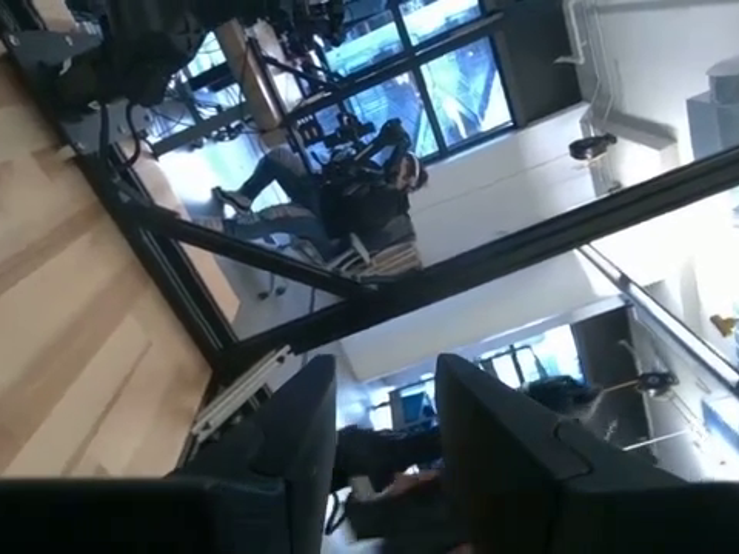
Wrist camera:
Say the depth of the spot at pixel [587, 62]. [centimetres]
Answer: About 426.1 centimetres
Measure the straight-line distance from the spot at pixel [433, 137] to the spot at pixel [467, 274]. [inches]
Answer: About 162.5 inches
